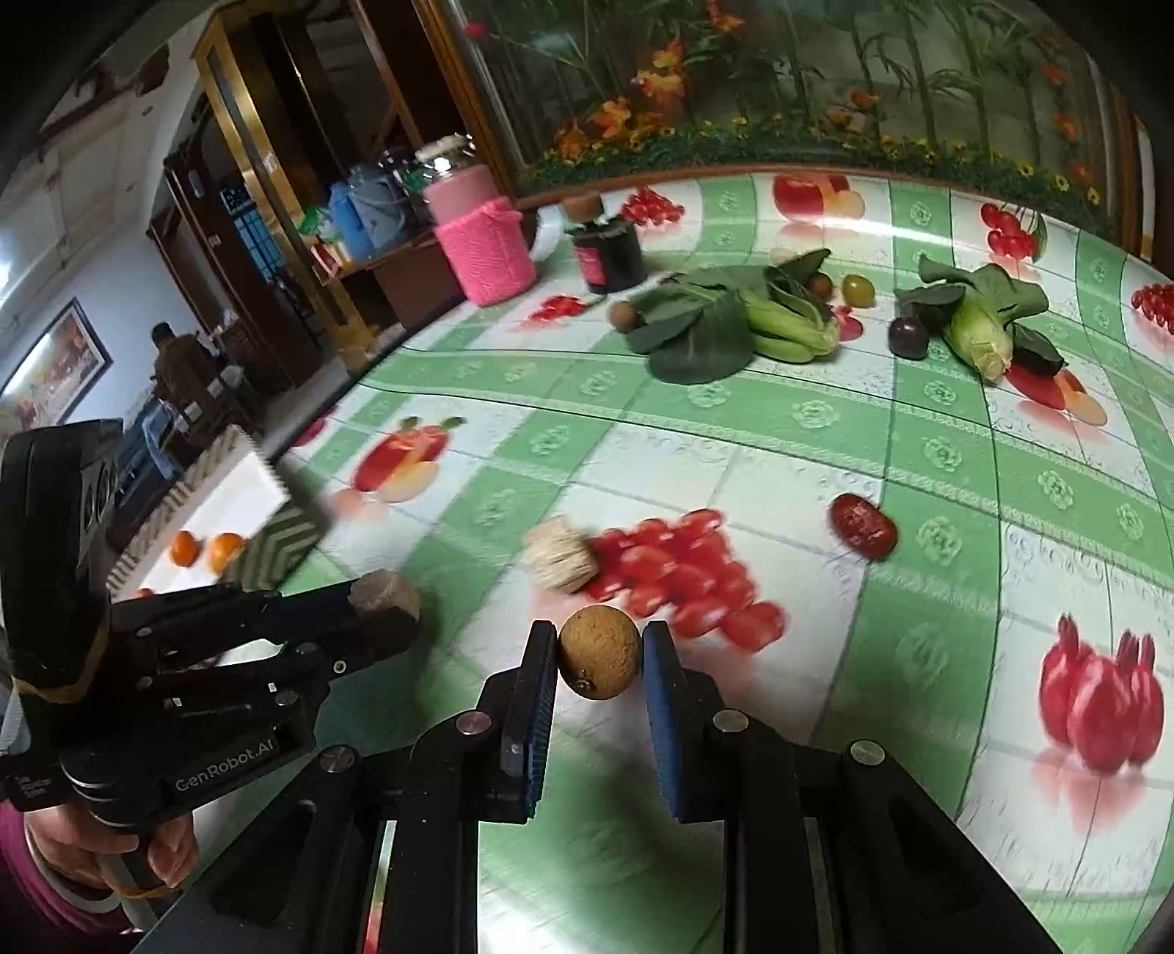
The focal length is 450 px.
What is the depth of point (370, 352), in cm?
175.2
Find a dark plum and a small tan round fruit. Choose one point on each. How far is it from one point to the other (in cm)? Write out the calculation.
Dark plum: at (908, 338), depth ≈ 19.9 cm
Small tan round fruit: at (599, 650), depth ≈ 11.1 cm
Offset across the image ≈ 22.9 cm
Depth offset = 19.9 - 11.1 = 8.8 cm
Total distance = sqrt(offset across the image^2 + depth offset^2) = sqrt(22.9^2 + 8.8^2) = 24.5 cm
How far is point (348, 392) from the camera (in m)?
0.39
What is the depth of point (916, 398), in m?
0.19
